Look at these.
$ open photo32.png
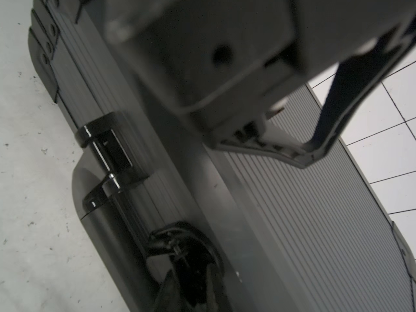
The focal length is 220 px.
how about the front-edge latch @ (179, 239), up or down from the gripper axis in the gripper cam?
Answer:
up
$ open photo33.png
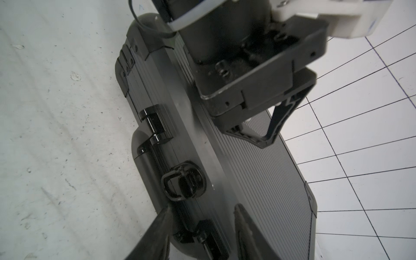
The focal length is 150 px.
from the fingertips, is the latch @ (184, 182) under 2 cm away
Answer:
No.
